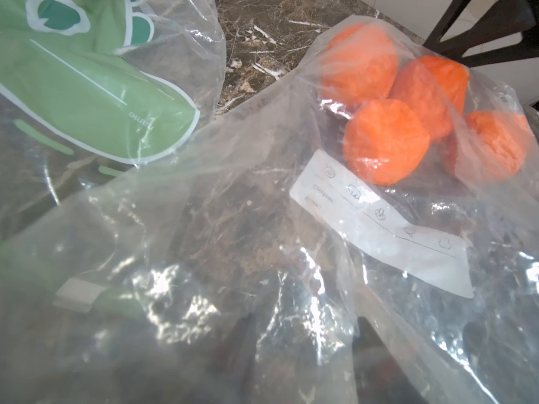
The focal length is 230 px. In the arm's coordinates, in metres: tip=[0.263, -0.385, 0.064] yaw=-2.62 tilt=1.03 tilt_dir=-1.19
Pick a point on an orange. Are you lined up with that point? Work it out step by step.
Orange: at (386, 140)
Going straight down, the gripper lands at: (281, 334)
Offset right in the picture ≈ 0.072 m
Offset up in the picture ≈ 0.127 m
Picture right, in the arm's axes = (cos(yaw), sin(yaw)) = (cos(-2.62), sin(-2.62)) = (-0.867, -0.498)
Picture up, in the arm's axes = (-sin(yaw), cos(yaw)) = (0.498, -0.867)
Move = offset right × picture right + offset up × picture up = 0.072 × (-0.867, -0.498) + 0.127 × (0.498, -0.867) = (0.001, -0.146) m
Goal = tip + move = (0.263, -0.385) + (0.001, -0.146) = (0.264, -0.531) m
Distance to move = √(0.001² + (-0.146)²) = 0.146 m
Lined up (within 0.02 m)? 0.146 ≥ 0.02, so no
